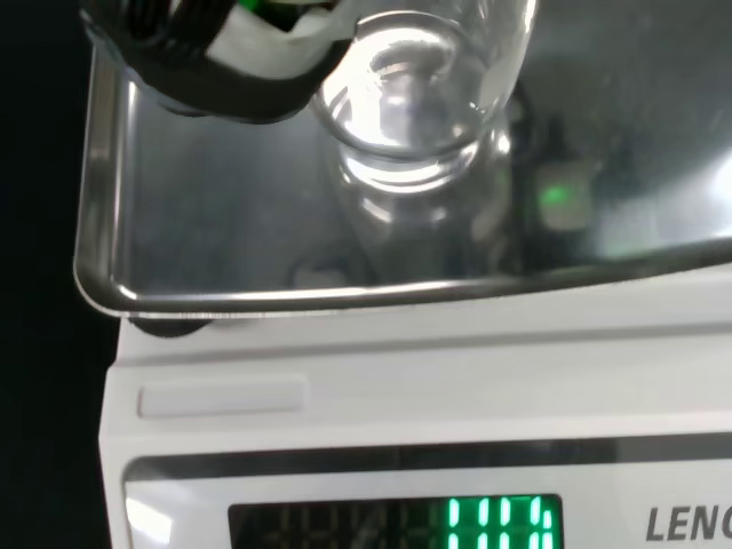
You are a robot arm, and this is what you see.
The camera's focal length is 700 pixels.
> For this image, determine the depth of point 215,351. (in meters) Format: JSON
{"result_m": 0.169}
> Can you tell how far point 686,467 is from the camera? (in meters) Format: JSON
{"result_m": 0.153}
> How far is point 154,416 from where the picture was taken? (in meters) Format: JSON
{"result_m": 0.165}
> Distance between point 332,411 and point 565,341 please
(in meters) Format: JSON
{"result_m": 0.056}
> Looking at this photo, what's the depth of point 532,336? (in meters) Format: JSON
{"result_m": 0.162}
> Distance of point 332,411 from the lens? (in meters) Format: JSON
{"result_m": 0.161}
